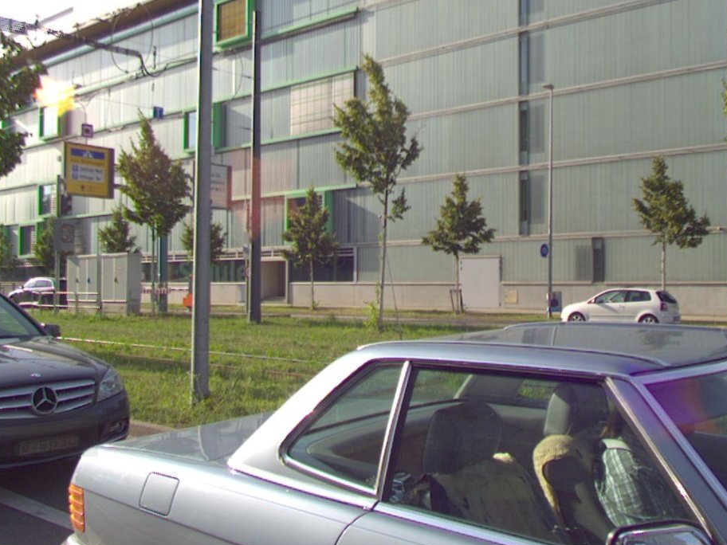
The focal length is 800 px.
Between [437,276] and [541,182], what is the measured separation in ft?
26.7

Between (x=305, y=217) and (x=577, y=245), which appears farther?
(x=305, y=217)

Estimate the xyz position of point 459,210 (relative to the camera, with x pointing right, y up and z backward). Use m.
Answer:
(4.53, 2.82, -37.50)

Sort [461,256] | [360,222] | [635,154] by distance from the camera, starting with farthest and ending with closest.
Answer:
[360,222] > [461,256] > [635,154]

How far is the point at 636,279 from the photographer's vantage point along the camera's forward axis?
37.9 m

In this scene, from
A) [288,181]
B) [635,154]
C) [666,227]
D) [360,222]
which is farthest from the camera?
[288,181]

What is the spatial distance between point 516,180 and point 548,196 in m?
7.02

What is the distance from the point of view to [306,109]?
171ft

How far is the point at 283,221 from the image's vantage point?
52346 mm

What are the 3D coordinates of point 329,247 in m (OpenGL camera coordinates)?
(-1.87, 1.35, -43.55)

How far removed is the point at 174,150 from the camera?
61648 millimetres

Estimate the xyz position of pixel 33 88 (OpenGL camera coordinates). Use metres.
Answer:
(-5.41, 2.93, -12.91)

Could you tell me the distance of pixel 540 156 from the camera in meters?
41.2

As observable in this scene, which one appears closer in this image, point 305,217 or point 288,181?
point 305,217

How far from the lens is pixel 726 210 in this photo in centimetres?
3530

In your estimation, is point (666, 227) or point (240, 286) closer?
point (666, 227)

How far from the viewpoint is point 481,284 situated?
43.3 meters

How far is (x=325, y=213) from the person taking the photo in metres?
44.8

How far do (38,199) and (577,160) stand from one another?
2127 inches

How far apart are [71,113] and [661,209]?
5708 centimetres

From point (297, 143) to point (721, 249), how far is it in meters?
27.5

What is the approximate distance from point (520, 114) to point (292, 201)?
16.6m

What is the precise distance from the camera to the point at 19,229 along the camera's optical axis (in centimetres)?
7648
